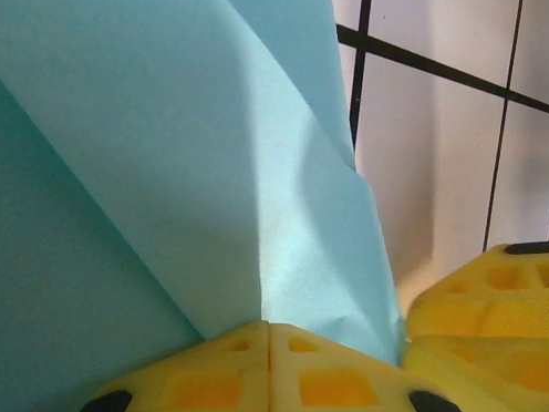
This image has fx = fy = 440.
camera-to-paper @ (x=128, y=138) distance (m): 0.06
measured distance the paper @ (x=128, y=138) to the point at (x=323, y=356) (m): 0.05
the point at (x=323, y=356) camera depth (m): 0.08
